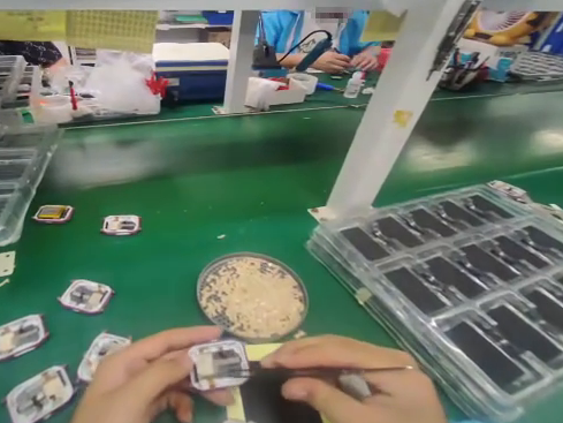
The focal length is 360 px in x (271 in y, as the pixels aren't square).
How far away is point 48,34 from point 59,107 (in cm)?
21.3

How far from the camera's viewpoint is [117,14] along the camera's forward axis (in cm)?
49.3

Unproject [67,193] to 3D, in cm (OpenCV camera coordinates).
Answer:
(-33.7, -2.9, 52.7)

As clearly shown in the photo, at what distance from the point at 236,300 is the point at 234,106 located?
0.590 m

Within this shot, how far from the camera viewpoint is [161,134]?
2.468ft

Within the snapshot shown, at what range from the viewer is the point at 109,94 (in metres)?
0.692

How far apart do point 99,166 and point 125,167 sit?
0.162 feet

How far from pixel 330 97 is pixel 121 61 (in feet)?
1.908

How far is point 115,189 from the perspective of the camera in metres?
0.560

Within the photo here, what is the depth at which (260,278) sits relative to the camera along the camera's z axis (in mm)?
450

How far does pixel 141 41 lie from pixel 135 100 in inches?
7.87

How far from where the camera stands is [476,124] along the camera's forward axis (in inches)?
60.30

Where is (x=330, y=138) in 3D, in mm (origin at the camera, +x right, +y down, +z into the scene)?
(110, -217, 826)

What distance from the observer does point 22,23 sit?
17.38 inches

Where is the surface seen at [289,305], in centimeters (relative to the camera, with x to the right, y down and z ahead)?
(0.3, 12.4, 43.4)

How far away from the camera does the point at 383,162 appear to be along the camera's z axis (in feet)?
1.537

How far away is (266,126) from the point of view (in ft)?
2.762
